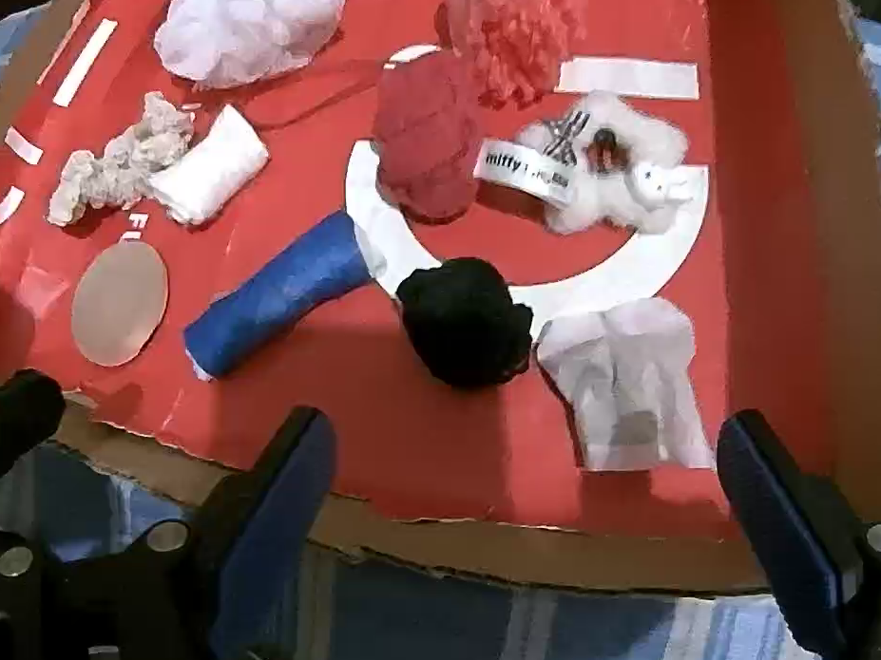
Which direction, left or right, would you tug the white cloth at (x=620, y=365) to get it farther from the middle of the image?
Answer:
Right.
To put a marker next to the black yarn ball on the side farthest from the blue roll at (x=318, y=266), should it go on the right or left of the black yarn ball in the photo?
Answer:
Right.
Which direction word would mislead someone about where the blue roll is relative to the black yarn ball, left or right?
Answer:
Right.
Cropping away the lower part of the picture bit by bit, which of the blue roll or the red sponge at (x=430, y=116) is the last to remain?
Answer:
The red sponge.
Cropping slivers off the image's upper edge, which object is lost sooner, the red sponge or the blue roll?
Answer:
The red sponge.
